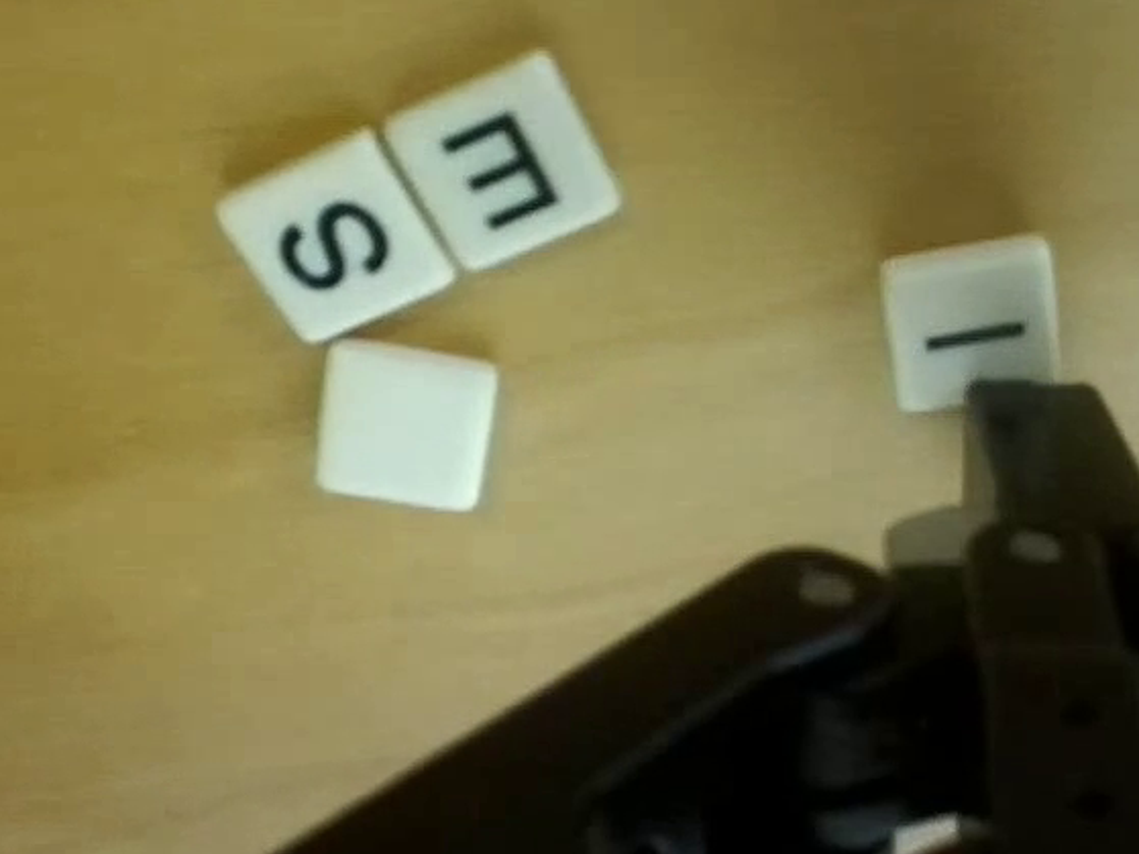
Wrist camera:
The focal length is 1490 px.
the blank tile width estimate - 19 mm.
